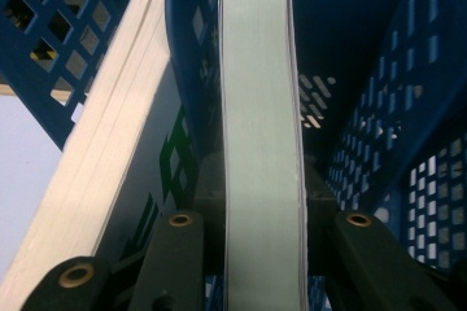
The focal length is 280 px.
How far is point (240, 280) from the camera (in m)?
0.07
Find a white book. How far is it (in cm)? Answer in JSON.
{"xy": [105, 184], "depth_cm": 7.6}
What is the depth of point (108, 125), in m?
0.08
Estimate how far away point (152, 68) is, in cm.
8.9
